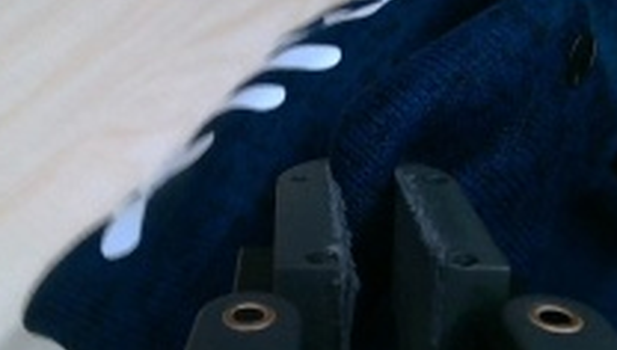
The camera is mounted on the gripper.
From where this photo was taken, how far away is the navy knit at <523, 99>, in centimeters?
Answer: Roughly 12.3 centimeters.
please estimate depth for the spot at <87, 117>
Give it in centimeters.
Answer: 24.1 centimeters from the camera.
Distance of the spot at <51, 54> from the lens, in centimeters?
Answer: Depth: 25.7 centimeters.
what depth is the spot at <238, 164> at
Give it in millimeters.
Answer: About 123 millimeters.
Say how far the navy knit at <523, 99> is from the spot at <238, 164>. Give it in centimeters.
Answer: It comes to 5.6 centimeters.
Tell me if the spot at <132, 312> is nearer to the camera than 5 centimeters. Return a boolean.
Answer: false
